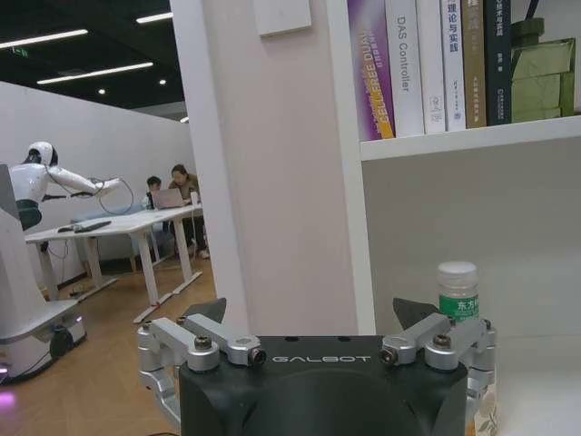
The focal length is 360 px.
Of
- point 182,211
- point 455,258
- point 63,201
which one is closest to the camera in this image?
point 455,258

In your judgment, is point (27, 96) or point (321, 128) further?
point (27, 96)

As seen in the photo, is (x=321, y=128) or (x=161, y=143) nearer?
(x=321, y=128)

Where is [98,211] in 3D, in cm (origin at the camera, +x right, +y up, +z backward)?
(-225.4, 12.8, -413.5)

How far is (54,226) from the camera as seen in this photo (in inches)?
147.91

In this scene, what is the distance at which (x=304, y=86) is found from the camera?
0.574 metres

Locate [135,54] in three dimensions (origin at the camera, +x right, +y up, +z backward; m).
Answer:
(-2.560, 2.742, -5.806)

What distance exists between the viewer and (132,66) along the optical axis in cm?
586.5

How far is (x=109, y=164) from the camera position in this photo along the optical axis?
15.452 ft

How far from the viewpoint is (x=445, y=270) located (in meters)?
0.381

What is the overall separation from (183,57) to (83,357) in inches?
93.49

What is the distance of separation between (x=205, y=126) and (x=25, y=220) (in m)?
2.250

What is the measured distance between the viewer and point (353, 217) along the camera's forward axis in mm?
353

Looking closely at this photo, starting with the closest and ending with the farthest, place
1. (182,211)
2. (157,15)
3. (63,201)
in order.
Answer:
(182,211) < (63,201) < (157,15)

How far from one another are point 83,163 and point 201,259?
6.059ft

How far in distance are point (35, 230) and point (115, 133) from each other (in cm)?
190.9

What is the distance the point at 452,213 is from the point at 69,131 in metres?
4.768

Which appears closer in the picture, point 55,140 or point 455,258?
point 455,258

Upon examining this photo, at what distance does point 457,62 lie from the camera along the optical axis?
364mm

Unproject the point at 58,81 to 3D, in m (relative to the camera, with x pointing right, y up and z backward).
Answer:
(-3.690, 2.228, -5.591)

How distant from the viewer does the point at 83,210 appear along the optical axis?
13.555ft

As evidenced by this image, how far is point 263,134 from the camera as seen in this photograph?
59.8cm

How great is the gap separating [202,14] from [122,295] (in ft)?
11.124
